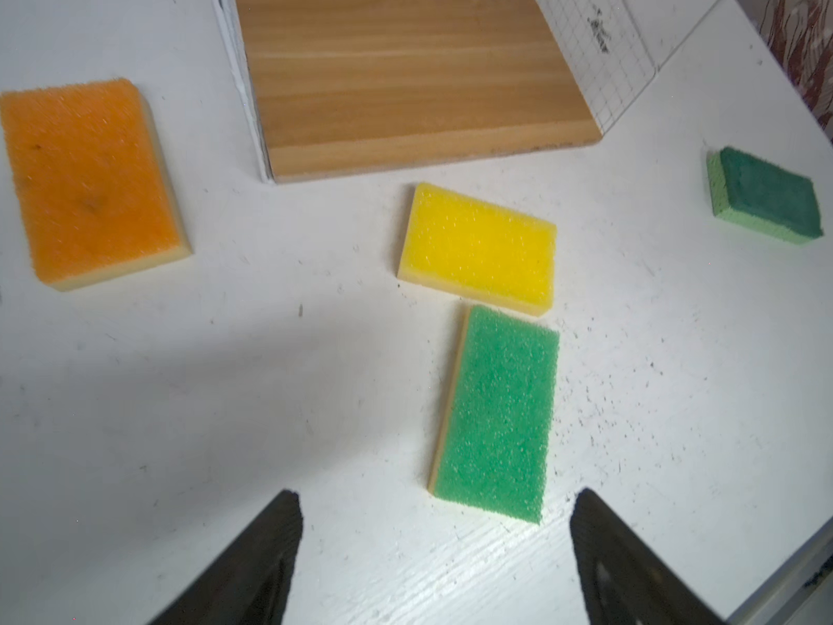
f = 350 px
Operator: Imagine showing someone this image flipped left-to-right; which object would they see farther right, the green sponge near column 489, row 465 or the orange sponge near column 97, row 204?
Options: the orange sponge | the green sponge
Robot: the orange sponge
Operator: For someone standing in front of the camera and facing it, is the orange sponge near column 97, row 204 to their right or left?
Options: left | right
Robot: right
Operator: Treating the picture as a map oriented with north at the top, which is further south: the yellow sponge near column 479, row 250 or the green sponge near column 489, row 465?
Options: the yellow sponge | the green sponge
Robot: the green sponge
